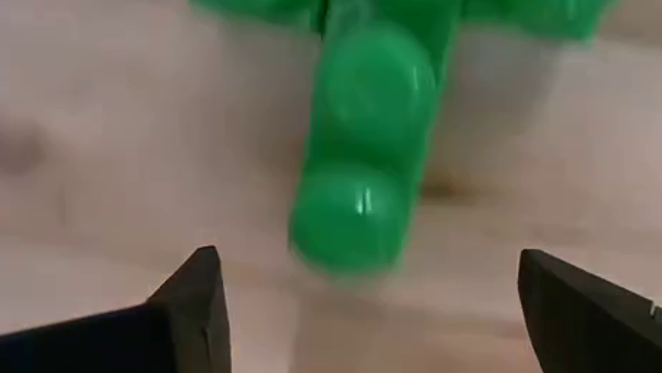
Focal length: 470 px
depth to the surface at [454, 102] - 0.130 metres.
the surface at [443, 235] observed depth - 0.141 metres.
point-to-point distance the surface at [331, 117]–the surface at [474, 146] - 0.050 metres.
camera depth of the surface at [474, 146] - 0.133 metres.
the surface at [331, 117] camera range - 0.105 metres.
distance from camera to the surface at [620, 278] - 0.136 metres.
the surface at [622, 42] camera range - 0.118 metres.
